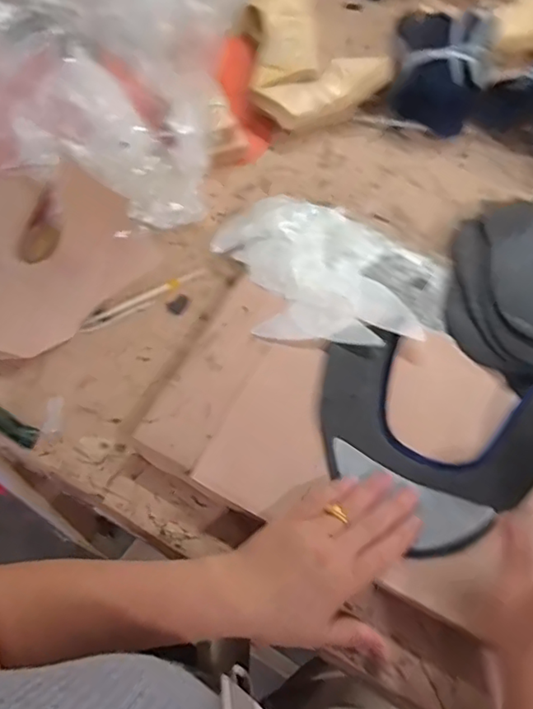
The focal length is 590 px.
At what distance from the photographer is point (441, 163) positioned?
64.4cm

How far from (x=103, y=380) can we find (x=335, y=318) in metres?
0.212

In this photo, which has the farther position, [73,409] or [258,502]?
[73,409]

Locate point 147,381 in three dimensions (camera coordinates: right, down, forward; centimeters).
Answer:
(-10.6, 2.4, 51.4)

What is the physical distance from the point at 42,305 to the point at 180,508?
0.763 feet

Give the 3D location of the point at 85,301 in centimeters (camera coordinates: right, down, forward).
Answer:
(-17.1, -5.0, 54.8)

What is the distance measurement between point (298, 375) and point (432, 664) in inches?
9.34

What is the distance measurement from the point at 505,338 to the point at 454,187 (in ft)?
0.691

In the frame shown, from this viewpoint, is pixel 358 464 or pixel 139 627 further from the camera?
pixel 358 464

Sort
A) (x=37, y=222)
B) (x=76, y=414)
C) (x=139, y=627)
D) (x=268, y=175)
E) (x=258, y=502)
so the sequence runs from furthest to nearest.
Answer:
1. (x=268, y=175)
2. (x=37, y=222)
3. (x=76, y=414)
4. (x=258, y=502)
5. (x=139, y=627)

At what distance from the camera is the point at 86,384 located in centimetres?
50.7

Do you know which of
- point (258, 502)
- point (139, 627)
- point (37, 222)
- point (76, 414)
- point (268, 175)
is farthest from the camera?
point (268, 175)

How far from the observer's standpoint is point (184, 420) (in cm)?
47.4

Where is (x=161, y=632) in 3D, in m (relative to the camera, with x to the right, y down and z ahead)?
(-0.069, 0.184, 0.380)

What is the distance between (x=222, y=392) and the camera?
19.18 inches

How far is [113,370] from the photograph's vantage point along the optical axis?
51.5 centimetres

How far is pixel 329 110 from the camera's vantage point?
2.136 feet

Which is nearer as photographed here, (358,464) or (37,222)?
(358,464)

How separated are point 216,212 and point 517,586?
432 mm

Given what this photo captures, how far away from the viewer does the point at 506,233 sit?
21.86 inches

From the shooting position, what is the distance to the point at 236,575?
399mm

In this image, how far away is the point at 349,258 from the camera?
21.90 inches

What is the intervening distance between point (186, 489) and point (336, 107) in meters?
0.444
